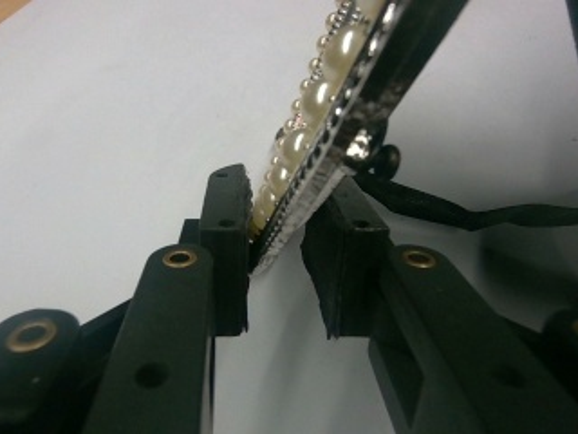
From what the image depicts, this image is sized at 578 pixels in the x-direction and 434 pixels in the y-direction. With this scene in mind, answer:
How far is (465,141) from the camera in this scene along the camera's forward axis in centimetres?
17.1

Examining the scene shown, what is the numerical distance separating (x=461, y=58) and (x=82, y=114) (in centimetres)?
20.3

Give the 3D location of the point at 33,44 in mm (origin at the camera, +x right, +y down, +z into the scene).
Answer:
(-185, -125, 266)

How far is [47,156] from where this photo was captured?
19.1 cm

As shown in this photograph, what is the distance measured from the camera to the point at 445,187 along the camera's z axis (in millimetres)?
158

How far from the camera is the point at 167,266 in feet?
0.230

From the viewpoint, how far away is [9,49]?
26.6 cm

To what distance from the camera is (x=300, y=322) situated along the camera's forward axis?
0.130m

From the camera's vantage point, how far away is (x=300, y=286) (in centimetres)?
13.8

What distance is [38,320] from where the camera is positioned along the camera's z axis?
0.058 meters

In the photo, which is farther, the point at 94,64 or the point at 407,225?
the point at 94,64

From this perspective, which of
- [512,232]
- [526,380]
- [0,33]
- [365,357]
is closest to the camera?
[526,380]

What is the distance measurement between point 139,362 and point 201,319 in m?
0.012

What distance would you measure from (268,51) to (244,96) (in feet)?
0.138

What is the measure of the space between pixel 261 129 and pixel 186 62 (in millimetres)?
81

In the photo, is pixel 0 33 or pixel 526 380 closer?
pixel 526 380

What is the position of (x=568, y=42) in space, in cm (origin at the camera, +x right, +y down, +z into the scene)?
(13.5, -8.5, 20.4)
